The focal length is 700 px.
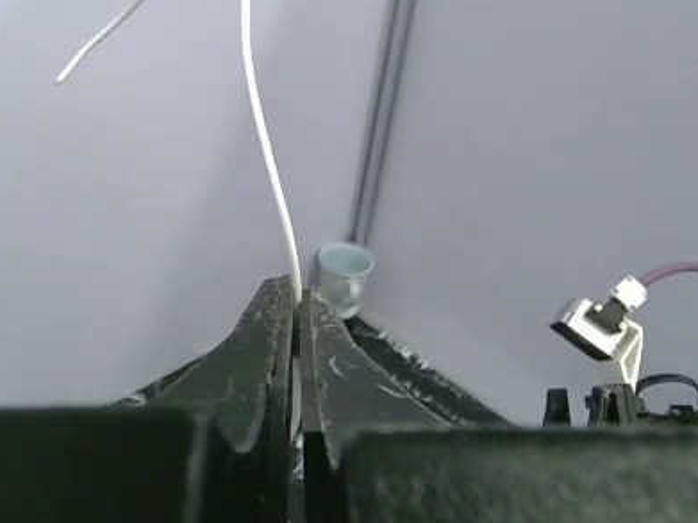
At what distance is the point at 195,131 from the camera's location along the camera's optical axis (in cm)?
76.4

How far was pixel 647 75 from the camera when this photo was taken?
0.765 m

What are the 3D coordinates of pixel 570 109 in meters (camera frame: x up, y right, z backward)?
(0.182, 0.265, -0.836)

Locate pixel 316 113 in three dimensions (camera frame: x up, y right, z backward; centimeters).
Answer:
(19.8, -4.3, -91.5)

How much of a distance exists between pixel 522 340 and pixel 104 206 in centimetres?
60.3

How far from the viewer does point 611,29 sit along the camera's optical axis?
76.9cm

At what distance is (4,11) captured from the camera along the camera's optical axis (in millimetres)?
531

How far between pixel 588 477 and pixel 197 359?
1.014m

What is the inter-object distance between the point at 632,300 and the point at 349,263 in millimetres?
631

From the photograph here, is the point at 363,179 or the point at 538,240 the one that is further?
the point at 363,179

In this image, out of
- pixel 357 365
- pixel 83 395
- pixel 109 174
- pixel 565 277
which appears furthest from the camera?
pixel 565 277

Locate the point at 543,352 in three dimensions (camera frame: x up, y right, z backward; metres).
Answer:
(-0.124, 0.268, -0.993)

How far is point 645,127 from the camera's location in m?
0.788

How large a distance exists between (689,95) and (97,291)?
685mm

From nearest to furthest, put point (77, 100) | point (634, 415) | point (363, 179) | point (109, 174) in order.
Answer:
point (634, 415), point (77, 100), point (109, 174), point (363, 179)

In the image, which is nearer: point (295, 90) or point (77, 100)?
point (77, 100)

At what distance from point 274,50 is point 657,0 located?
41.8cm

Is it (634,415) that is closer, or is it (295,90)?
(634,415)

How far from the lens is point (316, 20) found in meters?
0.816

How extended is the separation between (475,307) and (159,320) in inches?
17.87

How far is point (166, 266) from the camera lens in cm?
85.3

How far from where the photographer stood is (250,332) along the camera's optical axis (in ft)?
0.352

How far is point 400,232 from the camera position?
3.579 feet
